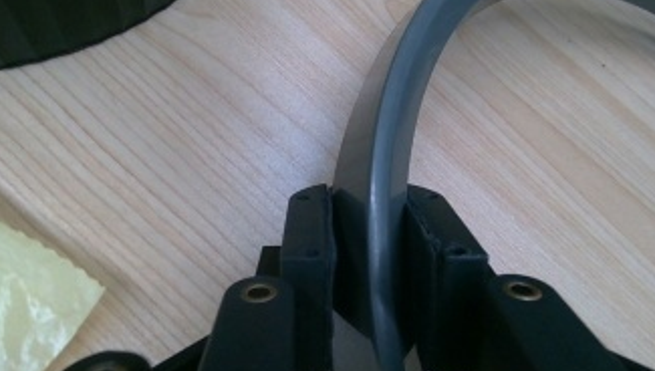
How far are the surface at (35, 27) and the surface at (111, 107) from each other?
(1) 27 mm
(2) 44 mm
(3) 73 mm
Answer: (1)
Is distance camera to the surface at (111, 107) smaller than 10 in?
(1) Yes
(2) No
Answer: (1)
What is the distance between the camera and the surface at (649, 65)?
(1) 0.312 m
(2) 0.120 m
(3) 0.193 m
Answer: (3)
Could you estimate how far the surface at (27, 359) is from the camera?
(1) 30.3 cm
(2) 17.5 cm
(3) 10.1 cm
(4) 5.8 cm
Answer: (3)
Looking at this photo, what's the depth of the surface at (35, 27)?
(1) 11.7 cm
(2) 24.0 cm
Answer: (1)
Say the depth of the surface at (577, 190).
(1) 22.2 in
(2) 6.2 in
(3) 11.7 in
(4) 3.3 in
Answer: (2)
